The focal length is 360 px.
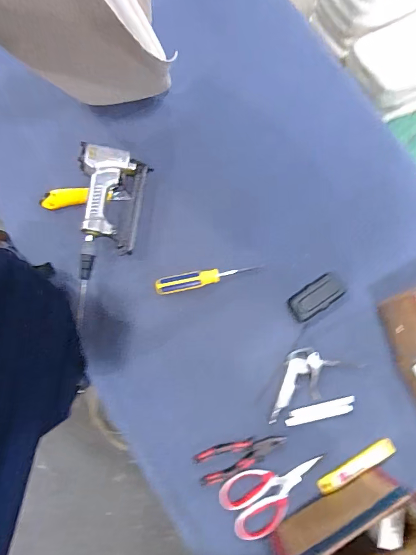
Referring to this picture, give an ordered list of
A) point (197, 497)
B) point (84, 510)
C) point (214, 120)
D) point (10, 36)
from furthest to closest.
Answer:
point (84, 510)
point (214, 120)
point (197, 497)
point (10, 36)

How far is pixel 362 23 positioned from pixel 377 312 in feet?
3.39

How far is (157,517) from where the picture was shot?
4.180 feet

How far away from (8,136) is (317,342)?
75.0 cm

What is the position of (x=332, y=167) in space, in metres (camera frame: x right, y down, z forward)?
(0.255, -0.225, 0.743)

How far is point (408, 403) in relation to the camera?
0.63 meters

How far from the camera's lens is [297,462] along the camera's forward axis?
0.62 m

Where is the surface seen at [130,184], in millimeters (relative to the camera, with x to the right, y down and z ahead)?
(-154, -184, 716)

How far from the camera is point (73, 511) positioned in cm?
125.3

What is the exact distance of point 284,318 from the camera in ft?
2.20

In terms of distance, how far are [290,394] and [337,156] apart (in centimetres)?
47.9

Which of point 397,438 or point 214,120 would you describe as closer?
point 397,438

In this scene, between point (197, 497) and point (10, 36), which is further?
point (197, 497)

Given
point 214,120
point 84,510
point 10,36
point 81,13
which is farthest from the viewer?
point 84,510

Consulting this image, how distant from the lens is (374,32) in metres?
1.18

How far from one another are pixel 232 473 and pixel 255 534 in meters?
0.10

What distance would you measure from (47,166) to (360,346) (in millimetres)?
710

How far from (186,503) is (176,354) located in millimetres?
252

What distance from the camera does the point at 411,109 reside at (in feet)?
4.43

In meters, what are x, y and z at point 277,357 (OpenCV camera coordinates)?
(0.125, 0.144, 0.655)

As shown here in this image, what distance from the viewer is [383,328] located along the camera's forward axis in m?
0.67

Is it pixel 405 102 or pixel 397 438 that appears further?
pixel 405 102

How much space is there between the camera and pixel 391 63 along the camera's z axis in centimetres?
117.1
